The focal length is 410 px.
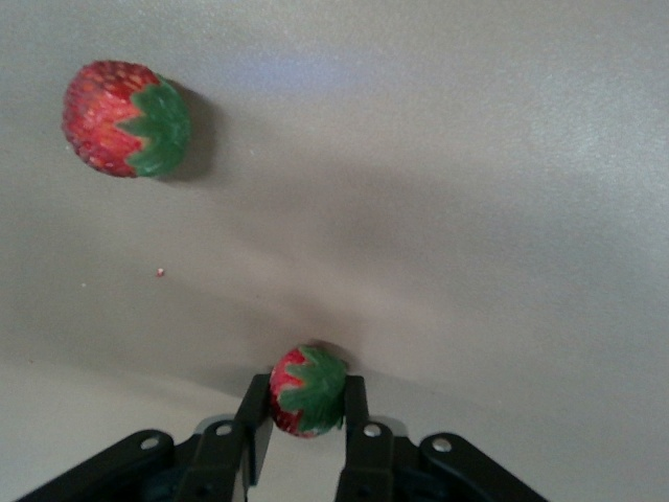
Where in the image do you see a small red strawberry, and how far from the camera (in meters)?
(305,392), 0.142 meters

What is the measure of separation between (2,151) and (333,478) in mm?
187

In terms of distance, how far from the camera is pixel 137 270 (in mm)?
151

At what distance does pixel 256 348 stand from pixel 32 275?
9.0cm

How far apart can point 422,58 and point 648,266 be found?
0.111 metres

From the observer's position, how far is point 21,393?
17.4cm

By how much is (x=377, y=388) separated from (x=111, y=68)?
14.5 cm

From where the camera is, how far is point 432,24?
0.120 metres

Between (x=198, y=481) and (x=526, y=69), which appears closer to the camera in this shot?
(x=198, y=481)

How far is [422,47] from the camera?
122mm

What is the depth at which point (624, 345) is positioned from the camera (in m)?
0.159

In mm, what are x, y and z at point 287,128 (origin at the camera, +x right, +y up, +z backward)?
(-16, 40, -131)

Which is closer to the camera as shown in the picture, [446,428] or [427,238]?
[427,238]

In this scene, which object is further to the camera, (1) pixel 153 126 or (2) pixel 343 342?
(2) pixel 343 342

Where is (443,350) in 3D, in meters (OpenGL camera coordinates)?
(0.043, -0.039, -0.161)

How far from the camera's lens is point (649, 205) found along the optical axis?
0.138m

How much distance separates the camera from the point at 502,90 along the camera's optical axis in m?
0.126

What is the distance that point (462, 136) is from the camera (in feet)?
0.431
